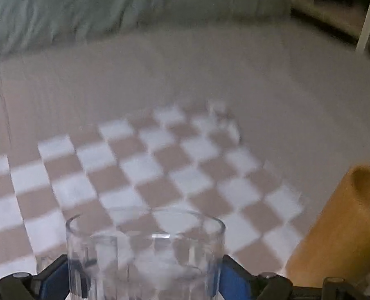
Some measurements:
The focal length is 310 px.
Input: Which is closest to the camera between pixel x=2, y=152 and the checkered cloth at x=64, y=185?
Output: checkered cloth at x=64, y=185
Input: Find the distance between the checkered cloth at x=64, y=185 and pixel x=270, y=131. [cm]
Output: 40.7
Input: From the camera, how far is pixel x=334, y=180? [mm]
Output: 487
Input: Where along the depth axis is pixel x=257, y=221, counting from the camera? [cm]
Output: 30.1
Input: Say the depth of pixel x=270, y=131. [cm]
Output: 57.3
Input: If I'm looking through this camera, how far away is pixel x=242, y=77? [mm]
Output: 736
